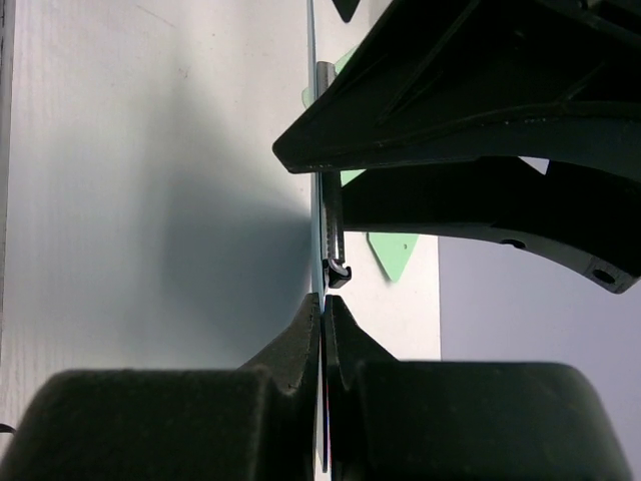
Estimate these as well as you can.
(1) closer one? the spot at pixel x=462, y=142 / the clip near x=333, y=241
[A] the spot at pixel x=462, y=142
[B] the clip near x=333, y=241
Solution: A
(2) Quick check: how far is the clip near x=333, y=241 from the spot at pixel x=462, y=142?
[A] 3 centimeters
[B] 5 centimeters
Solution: B
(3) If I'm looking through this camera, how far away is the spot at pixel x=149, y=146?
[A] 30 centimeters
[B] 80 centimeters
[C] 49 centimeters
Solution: A
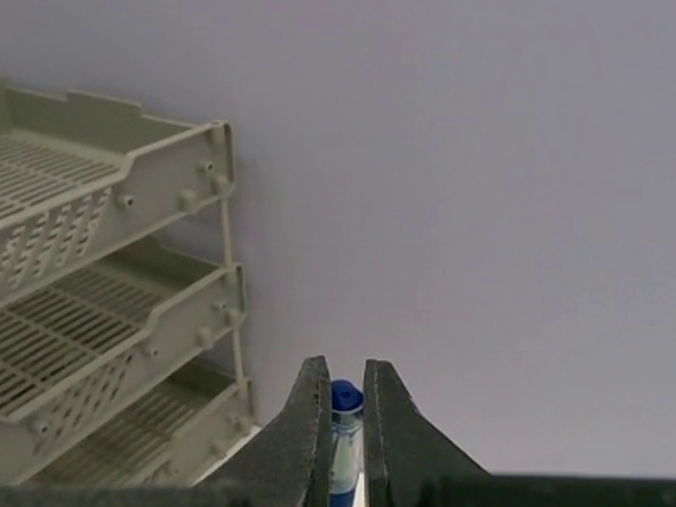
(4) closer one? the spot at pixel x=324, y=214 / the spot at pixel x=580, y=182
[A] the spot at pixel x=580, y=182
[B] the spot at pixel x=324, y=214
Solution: A
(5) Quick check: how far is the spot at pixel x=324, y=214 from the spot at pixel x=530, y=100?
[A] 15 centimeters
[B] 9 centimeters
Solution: A
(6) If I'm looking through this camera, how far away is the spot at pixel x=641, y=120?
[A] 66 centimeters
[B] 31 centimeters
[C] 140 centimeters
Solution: B
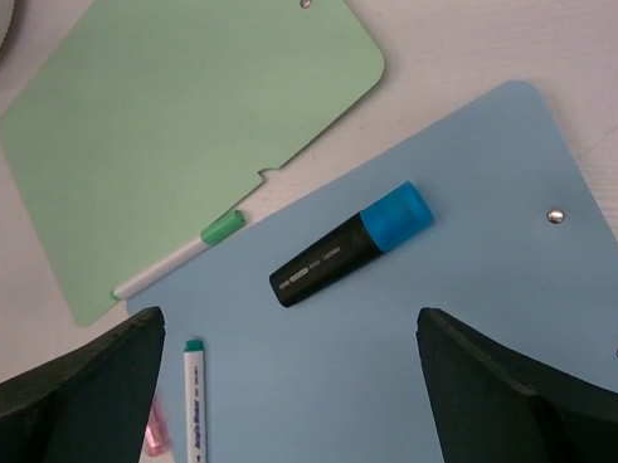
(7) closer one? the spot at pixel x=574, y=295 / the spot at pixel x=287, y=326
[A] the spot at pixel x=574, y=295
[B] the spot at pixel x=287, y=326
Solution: A
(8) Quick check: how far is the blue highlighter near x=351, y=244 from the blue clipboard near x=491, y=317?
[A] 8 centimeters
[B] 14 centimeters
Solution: A
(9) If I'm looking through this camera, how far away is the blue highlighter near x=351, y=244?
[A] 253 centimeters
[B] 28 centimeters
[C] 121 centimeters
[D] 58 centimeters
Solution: B
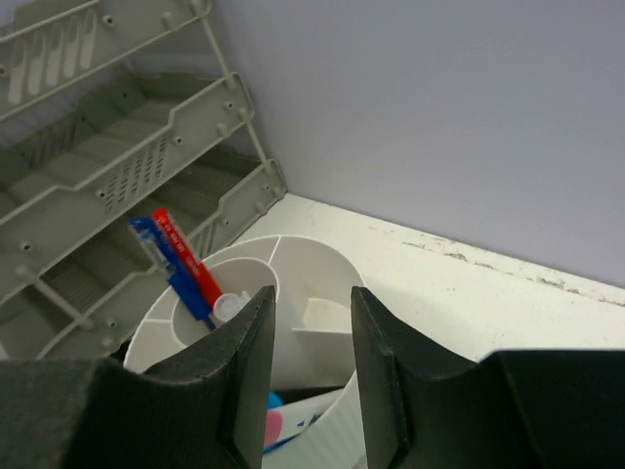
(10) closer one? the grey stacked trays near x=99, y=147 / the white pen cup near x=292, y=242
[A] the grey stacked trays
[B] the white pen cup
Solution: B
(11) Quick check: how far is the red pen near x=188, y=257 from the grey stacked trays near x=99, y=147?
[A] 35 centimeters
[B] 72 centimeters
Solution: A
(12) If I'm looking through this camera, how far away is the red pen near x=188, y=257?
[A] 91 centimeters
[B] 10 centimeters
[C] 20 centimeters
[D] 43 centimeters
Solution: C
